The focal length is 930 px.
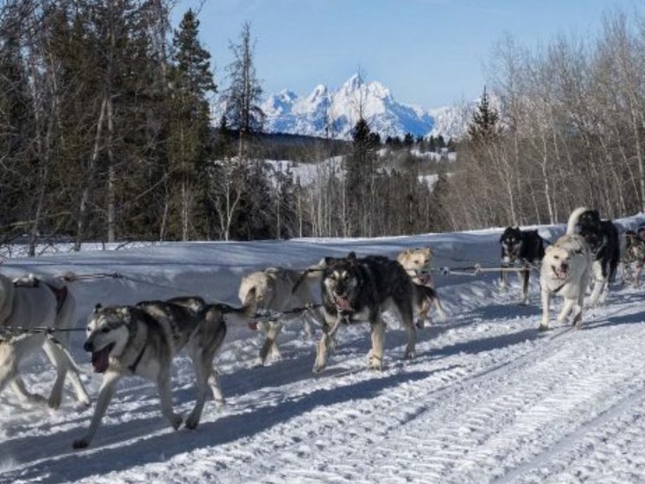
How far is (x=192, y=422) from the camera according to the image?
549 cm

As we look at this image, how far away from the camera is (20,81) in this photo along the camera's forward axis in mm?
11251

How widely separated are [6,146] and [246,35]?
29.1m

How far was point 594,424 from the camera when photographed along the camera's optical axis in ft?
16.5

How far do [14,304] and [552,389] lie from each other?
3.47 metres

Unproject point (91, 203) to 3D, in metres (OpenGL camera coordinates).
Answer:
(-3.42, 0.57, -13.95)

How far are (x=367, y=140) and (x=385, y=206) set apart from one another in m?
5.40

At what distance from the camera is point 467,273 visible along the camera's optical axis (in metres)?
12.1

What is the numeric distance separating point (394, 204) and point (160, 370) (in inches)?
2163

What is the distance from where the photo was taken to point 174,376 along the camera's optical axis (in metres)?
7.09

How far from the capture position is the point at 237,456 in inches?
186

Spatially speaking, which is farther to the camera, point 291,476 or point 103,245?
point 103,245

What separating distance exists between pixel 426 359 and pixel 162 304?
8.62ft

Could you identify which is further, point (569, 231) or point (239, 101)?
point (239, 101)

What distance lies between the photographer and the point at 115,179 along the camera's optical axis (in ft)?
48.7

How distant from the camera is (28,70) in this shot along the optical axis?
12.0m

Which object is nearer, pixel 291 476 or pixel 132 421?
pixel 291 476

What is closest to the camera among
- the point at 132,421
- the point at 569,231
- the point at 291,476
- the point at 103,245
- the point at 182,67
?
the point at 291,476

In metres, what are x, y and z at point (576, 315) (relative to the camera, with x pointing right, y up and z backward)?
(2.48, -0.71, -8.92)

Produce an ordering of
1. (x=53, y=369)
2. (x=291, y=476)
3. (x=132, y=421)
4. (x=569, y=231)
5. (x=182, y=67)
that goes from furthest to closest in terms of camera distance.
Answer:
(x=182, y=67) → (x=569, y=231) → (x=53, y=369) → (x=132, y=421) → (x=291, y=476)

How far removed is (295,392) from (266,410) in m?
0.57

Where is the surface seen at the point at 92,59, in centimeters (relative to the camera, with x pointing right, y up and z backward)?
(-330, 262, -1350)

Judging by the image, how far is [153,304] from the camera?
5776mm
